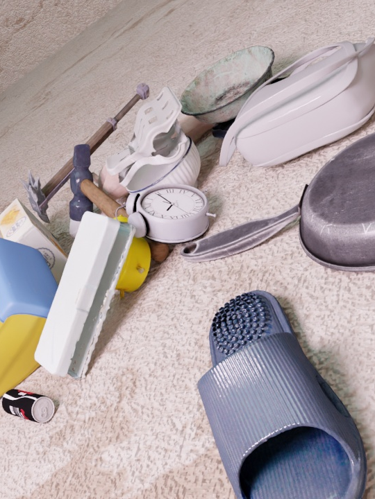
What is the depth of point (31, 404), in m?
0.748
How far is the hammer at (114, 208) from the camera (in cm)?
95.1
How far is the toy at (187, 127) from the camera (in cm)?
107.6
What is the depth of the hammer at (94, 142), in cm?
111.8
